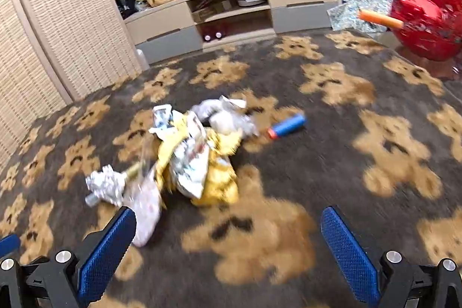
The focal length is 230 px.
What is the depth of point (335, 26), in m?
1.254
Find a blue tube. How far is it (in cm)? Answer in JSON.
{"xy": [287, 125], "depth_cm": 25.6}
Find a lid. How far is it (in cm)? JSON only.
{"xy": [147, 211], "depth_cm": 20.3}
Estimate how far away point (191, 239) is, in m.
0.201
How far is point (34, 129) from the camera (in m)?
0.561
